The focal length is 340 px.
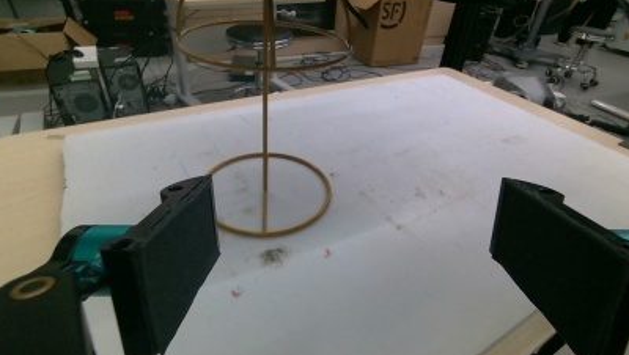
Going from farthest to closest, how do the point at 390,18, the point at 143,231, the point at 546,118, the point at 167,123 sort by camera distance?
the point at 390,18
the point at 546,118
the point at 167,123
the point at 143,231

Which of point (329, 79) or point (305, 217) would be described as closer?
point (305, 217)

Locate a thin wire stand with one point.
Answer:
(266, 137)

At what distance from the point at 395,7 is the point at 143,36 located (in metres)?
1.893

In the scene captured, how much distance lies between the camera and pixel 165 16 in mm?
2436

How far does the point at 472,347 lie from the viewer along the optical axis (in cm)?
27.4

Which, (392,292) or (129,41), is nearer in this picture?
(392,292)

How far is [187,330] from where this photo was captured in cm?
26.8

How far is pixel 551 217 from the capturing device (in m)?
0.074

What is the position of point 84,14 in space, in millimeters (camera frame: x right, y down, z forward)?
(-1594, -1128, 2356)

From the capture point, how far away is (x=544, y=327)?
0.957ft

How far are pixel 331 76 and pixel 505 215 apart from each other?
2.611 m

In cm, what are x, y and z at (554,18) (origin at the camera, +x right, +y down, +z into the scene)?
(236.5, -157.5, 328.8)

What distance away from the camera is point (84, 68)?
1.408 metres

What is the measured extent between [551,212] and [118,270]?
89 millimetres

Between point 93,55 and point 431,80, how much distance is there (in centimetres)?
143.6

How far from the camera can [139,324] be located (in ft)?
0.211

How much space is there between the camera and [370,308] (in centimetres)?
29.6
